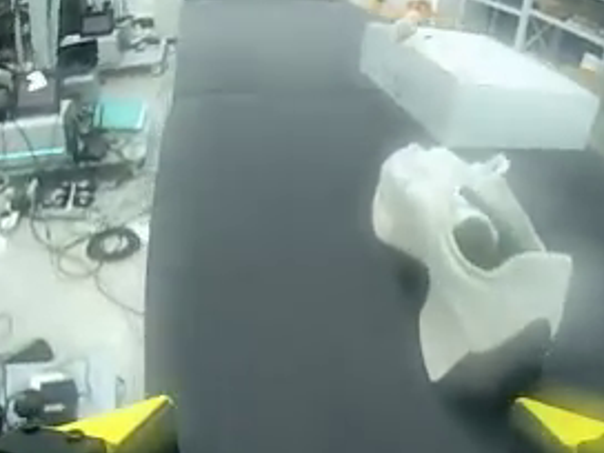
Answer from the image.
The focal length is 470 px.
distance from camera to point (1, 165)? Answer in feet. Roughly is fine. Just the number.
6
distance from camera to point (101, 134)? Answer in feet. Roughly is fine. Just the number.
7
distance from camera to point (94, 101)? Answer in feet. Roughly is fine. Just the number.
8
